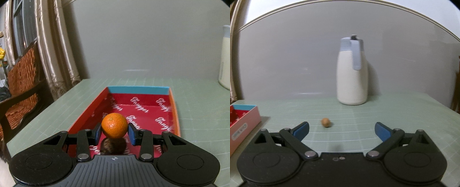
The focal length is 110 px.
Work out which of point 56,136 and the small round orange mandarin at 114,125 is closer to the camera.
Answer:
point 56,136
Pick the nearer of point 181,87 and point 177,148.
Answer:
point 177,148
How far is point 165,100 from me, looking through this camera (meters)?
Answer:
0.257
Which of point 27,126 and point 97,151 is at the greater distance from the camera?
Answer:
point 27,126
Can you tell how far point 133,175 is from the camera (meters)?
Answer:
0.045
